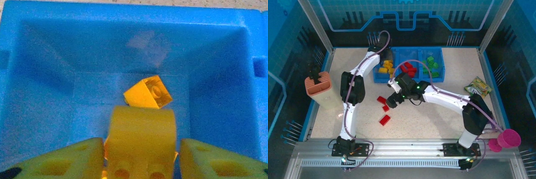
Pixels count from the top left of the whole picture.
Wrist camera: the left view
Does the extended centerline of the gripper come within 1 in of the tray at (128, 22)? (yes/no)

no

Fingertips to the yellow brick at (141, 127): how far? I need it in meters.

Approximately 0.012 m.

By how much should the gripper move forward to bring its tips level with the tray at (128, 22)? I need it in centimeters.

4.6 cm along the approach axis.

